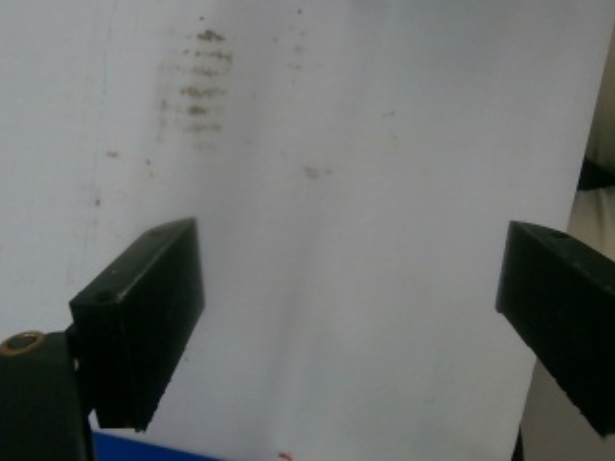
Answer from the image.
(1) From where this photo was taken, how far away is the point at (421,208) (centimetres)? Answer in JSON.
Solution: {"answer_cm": 25.7}
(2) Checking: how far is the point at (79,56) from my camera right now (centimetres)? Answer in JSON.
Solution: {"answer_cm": 25.7}
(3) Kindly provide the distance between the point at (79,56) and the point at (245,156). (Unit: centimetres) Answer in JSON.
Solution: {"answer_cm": 12.0}
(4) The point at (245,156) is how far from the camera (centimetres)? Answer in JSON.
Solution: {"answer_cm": 25.8}
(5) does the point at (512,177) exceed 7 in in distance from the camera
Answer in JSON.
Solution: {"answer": true}
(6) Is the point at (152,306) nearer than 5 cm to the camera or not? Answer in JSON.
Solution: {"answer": false}
